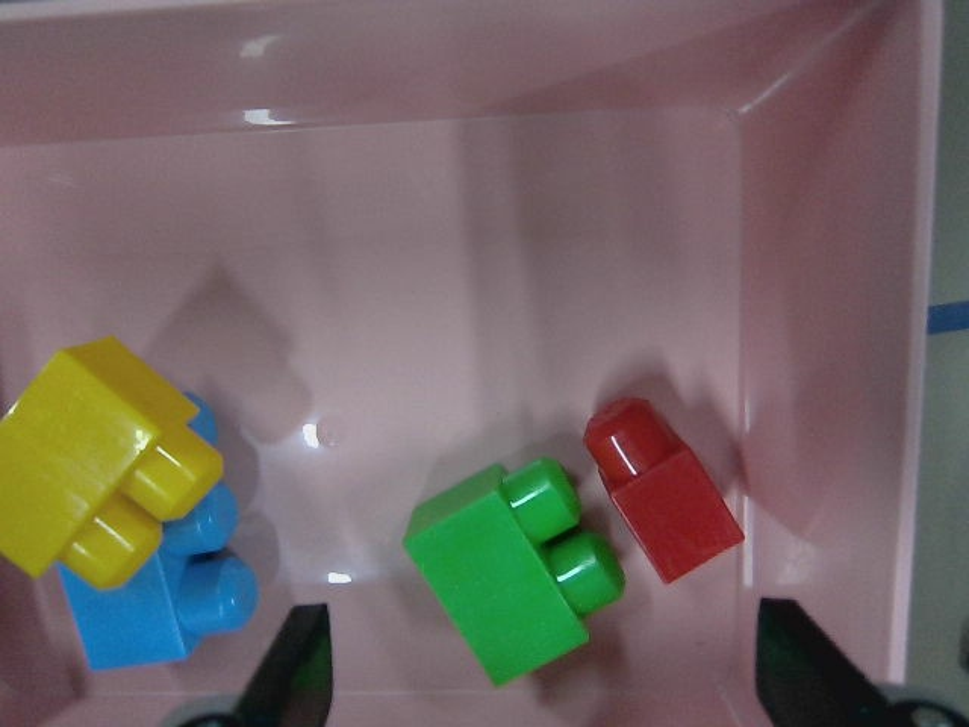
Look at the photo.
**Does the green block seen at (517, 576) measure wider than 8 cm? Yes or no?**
No.

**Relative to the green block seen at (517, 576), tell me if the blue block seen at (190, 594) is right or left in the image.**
Left.

